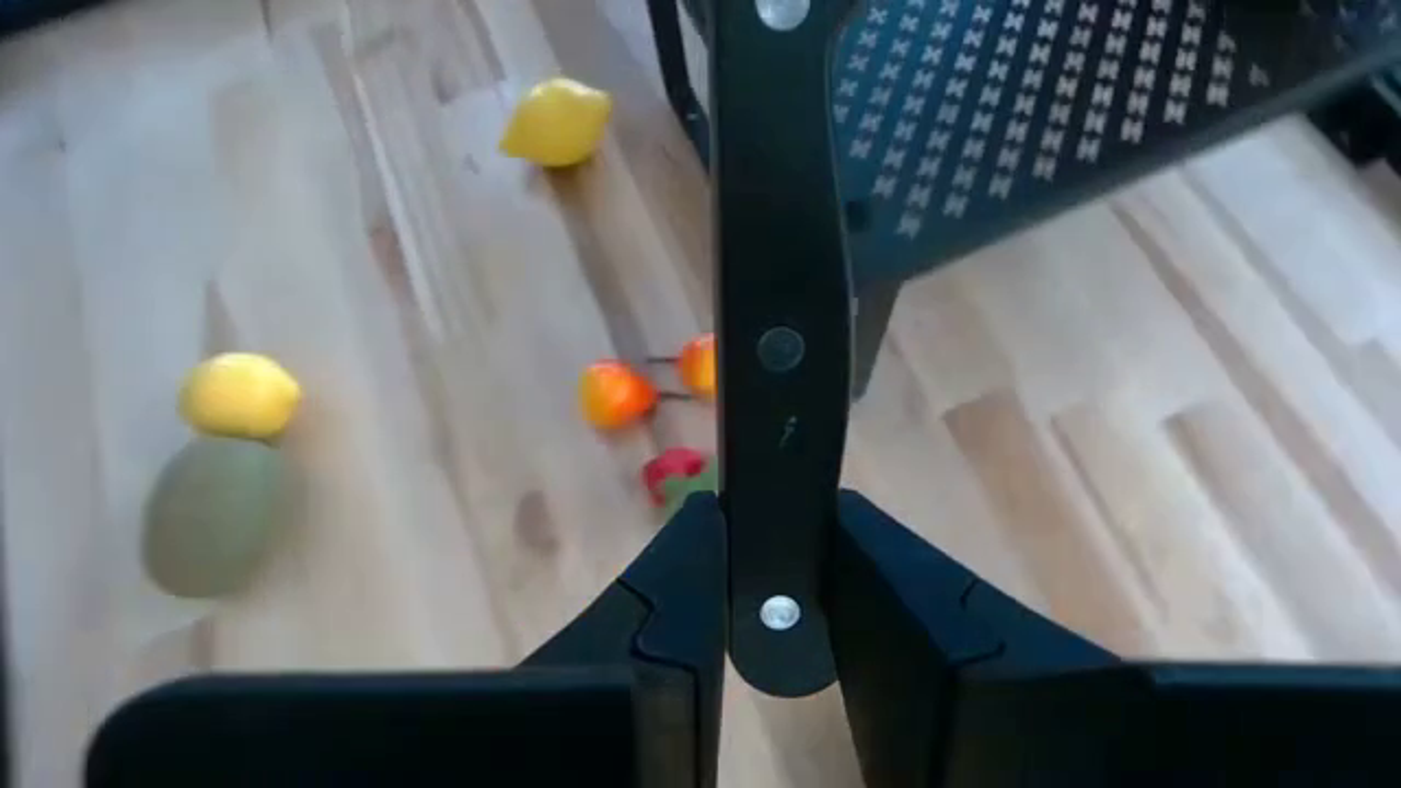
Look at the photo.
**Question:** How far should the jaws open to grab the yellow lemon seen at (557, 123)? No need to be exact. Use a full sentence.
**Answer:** The real width of the yellow lemon seen at (557, 123) is roughly 5 centimeters.

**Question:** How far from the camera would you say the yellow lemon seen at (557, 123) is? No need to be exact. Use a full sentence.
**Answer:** Seen from the camera, the yellow lemon seen at (557, 123) lies at a depth of 37 centimeters.

